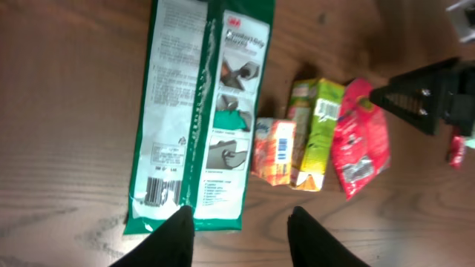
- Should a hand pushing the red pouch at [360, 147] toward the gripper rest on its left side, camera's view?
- No.
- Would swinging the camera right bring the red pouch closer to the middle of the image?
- Yes.
